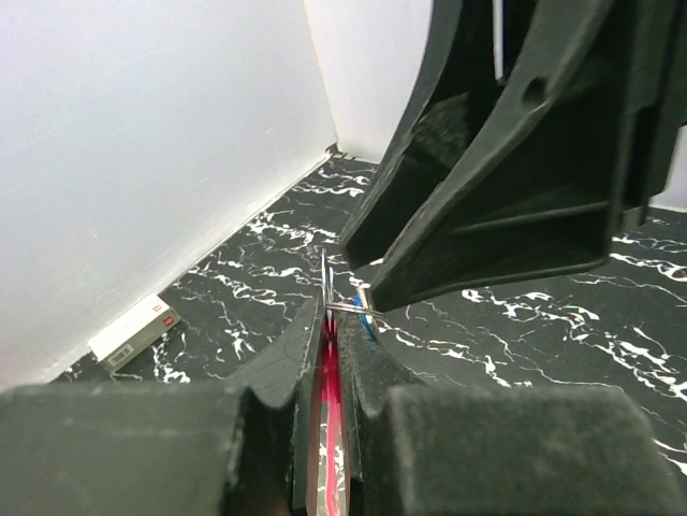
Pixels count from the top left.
Operator: Edge to edge, how wide is the small white box seen at x=151, y=317 (cm)? Leave out the unit.
Robot: 5.8
Operator: Depth of the small white box seen at x=151, y=317 from the viewer (cm)? Leave out the unit.
Robot: 59.2
